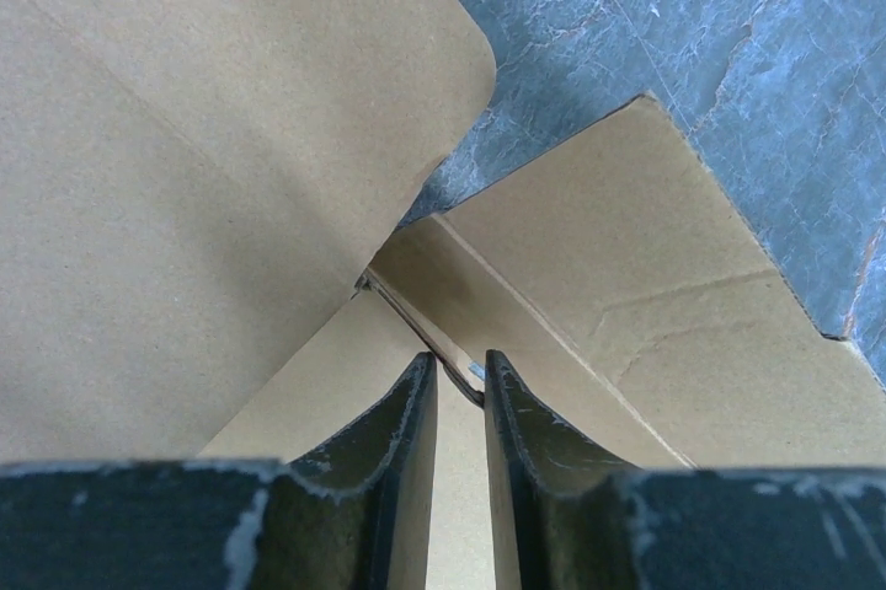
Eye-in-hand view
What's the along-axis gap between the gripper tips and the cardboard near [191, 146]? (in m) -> 0.053 m.
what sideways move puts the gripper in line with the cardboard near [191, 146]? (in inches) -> Left 3.1 in.
